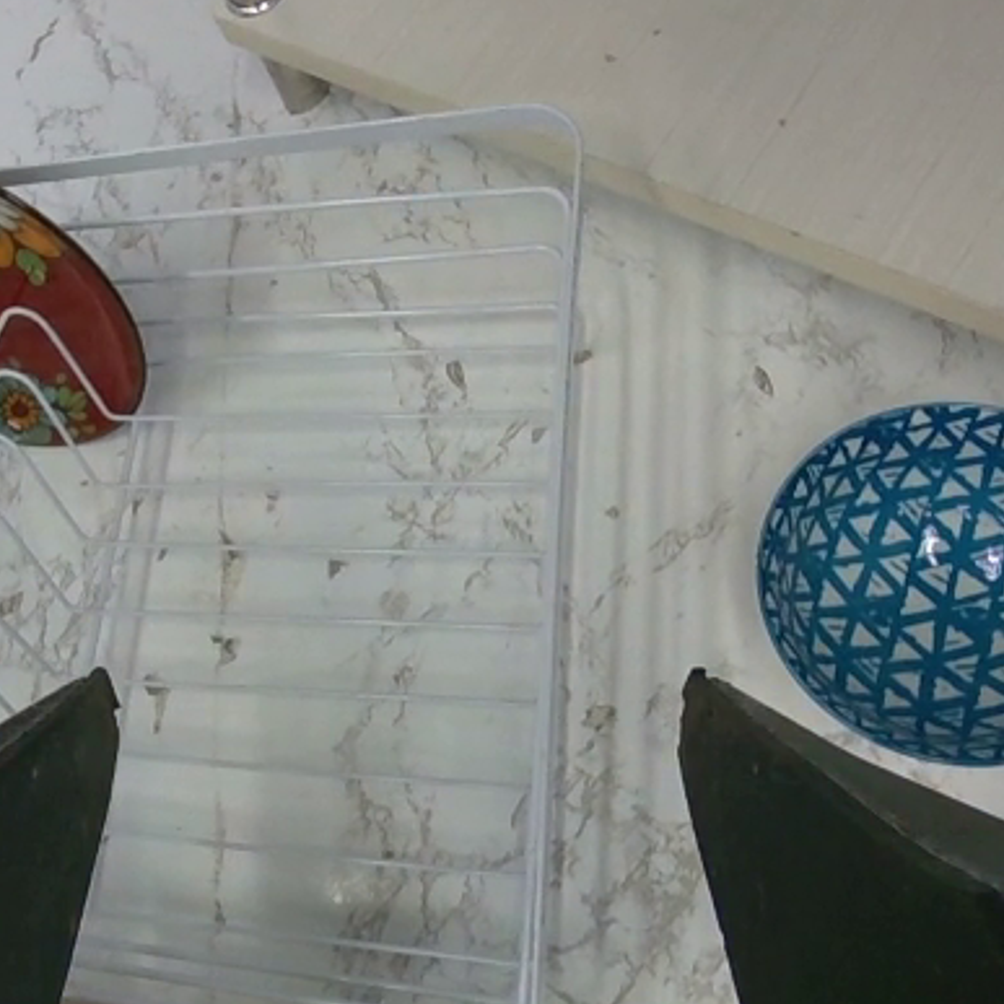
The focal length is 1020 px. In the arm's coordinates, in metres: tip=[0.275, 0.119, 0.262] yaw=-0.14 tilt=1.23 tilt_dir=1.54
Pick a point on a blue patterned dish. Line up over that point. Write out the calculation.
Blue patterned dish: pixel (968, 574)
Going straight down, the gripper lands at: (599, 840)
Gap right in the picture ≈ 0.137 m
Gap up in the picture ≈ 0.084 m
Picture right, in the arm's axes = (cos(yaw), sin(yaw)) = (cos(-0.14), sin(-0.14)) = (0.990, -0.140)
Picture up, in the arm's axes = (-sin(yaw), cos(yaw)) = (0.140, 0.990)
Move = gap right × picture right + gap up × picture up = 0.137 × (0.990, -0.140) + 0.084 × (0.140, 0.990) = (0.147, 0.064) m
Goal = tip + move = (0.275, 0.119) + (0.147, 0.064) = (0.422, 0.183) m
Distance to move = √(0.147² + 0.064²) = 0.160 m
Lined up before the move (within 0.02 m)? 0.160 ≥ 0.02, so no
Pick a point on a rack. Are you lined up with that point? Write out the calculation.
Rack: pixel (304, 561)
Going straight down, the gripper lands at: (599, 840)
Gap right in the picture ≈ -0.117 m
Gap up in the picture ≈ 0.120 m
Picture right, in the arm's axes = (cos(yaw), sin(yaw)) = (cos(-0.14), sin(-0.14)) = (0.990, -0.140)
Picture up, in the arm's axes = (-sin(yaw), cos(yaw)) = (0.140, 0.990)
Move = gap right × picture right + gap up × picture up = -0.117 × (0.990, -0.140) + 0.120 × (0.140, 0.990) = (-0.099, 0.135) m
Goal = tip + move = (0.275, 0.119) + (-0.099, 0.135) = (0.176, 0.254) m
Distance to move = √((-0.099)² + 0.135²) = 0.167 m
Lined up (within 0.02 m)? 0.167 ≥ 0.02, so no
